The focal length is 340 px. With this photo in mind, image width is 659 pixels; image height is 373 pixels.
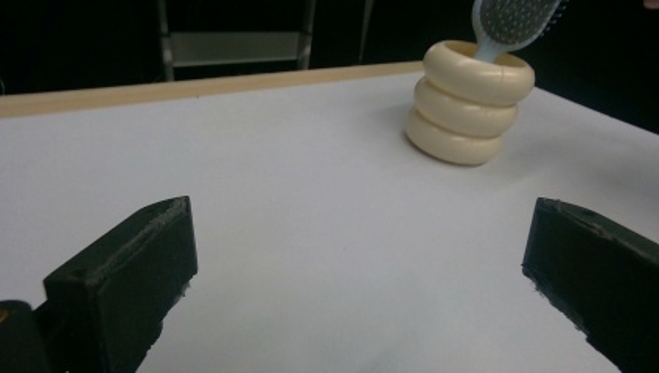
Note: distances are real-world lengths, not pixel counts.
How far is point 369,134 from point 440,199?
0.369 ft

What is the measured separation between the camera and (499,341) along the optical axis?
0.191 m

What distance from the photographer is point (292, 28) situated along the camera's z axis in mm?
1865

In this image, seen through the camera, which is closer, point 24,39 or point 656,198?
point 656,198

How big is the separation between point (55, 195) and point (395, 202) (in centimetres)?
24.1

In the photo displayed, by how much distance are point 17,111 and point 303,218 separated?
0.310 metres

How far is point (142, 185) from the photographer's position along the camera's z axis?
0.240 m

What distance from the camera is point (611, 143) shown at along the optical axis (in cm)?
46.8

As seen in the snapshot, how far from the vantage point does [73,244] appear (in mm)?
191

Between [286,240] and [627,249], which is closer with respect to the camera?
[627,249]

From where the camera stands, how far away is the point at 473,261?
238 mm

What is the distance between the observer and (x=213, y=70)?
182.0 centimetres

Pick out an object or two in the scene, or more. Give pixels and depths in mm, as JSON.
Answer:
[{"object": "cup", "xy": [468, 109], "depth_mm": 305}, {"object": "brush", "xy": [510, 19], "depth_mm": 305}]

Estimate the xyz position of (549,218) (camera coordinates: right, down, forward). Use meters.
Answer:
(0.052, 0.008, 0.080)

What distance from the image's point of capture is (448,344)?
0.602 feet

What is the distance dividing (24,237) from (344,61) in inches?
90.63

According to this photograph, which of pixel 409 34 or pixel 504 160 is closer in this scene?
pixel 504 160

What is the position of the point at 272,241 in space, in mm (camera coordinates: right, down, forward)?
(-37, 36, 221)
